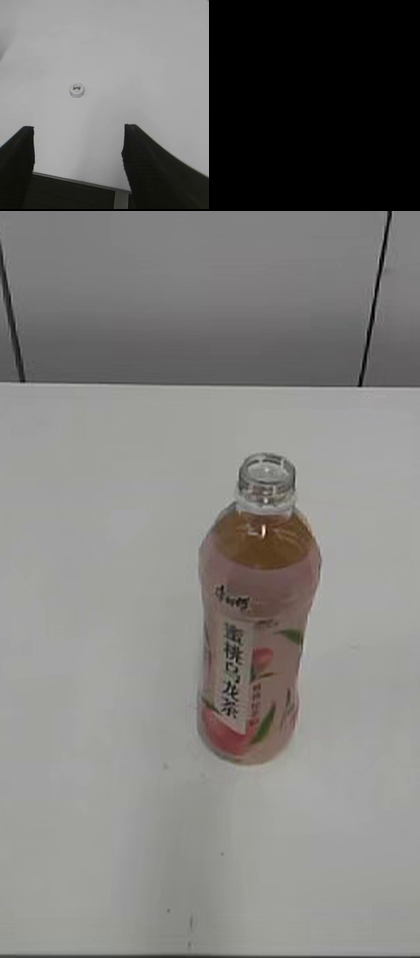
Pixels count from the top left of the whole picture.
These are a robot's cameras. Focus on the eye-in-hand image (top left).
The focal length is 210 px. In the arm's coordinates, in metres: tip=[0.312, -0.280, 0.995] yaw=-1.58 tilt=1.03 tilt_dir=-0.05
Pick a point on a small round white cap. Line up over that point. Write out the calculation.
Small round white cap: pixel (77, 91)
Spot straight below the gripper: (67, 204)
Gap right in the image ≈ 0.015 m
Gap up in the image ≈ 0.198 m
Image right, in the arm's axes = (cos(yaw), sin(yaw)) = (cos(-1.58), sin(-1.58)) = (-0.009, -1.000)
Image up, in the arm's axes = (-sin(yaw), cos(yaw)) = (1.000, -0.009)
Move = gap right · image right + gap up · image up = 0.015 · (-0.009, -1.000) + 0.198 · (1.000, -0.009) = (0.198, -0.017) m
New position = tip + move = (0.312, -0.280) + (0.198, -0.017) = (0.510, -0.297) m
Distance to move = √(0.198² + (-0.017)²) = 0.199 m
Lined up before the move (within 0.02 m)? 0.199 ≥ 0.02, so no
